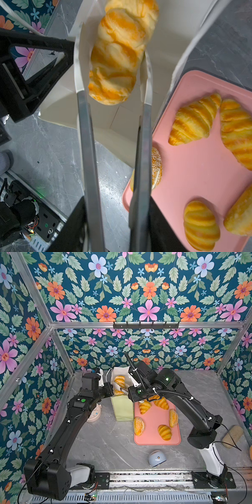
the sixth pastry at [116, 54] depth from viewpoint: 13.1 cm
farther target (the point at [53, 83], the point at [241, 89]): The point at [241, 89]
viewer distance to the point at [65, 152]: 42.1 cm
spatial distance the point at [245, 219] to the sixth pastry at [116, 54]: 37.0 cm
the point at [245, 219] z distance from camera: 29.6 cm
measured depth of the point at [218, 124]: 35.8 cm
